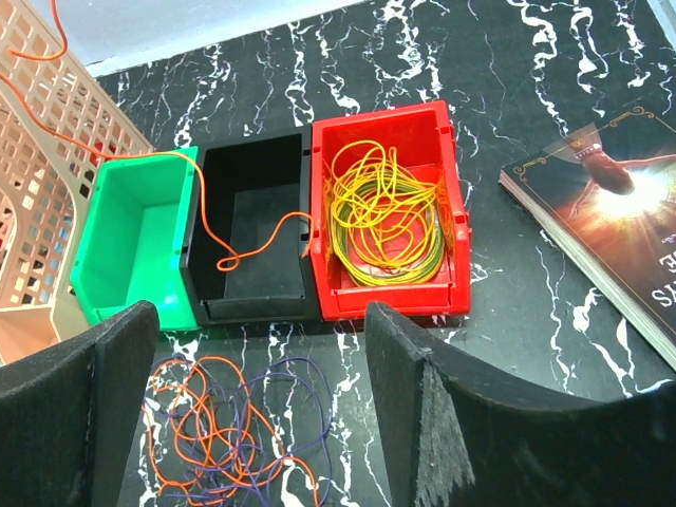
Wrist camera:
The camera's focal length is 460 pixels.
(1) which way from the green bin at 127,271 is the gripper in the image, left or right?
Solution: Right.
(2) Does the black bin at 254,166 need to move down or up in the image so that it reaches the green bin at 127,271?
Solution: Down.
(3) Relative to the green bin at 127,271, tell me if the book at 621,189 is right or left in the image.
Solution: Right.
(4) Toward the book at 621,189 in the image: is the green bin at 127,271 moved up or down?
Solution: Up.
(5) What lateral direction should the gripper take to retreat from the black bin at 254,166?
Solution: Right.
